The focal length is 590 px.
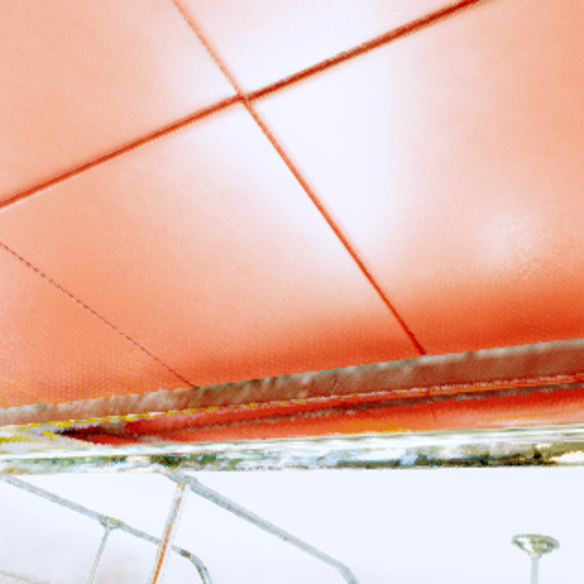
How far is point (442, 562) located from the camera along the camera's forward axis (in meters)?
2.21

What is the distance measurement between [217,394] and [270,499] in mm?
630

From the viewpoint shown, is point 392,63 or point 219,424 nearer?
point 392,63

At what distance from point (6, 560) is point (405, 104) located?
342 centimetres

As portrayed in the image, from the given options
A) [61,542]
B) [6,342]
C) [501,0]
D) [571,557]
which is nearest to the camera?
[501,0]

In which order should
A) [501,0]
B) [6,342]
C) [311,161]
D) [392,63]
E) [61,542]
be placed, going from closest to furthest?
[501,0], [392,63], [311,161], [6,342], [61,542]

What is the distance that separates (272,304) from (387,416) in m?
0.32

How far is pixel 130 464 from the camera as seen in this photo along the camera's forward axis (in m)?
1.62

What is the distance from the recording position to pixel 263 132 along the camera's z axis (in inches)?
34.4

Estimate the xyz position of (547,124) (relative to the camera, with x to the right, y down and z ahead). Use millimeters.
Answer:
(315, -198, 756)

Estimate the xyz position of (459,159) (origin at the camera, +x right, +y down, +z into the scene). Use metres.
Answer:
(0.23, -0.17, 0.83)

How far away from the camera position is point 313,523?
83.3 inches

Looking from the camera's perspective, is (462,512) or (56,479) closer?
(462,512)

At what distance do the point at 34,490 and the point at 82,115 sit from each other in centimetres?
211

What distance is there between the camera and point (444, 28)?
70cm

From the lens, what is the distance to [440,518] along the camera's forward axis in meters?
1.75

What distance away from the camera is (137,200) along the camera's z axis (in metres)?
1.04

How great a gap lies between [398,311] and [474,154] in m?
0.39

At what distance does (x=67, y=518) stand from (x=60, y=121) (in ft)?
8.78

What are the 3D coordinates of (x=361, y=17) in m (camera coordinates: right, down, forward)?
(0.08, -0.29, 0.71)

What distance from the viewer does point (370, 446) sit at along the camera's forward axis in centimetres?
116

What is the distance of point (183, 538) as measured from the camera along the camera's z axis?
2866mm

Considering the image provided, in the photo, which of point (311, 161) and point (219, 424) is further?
point (219, 424)
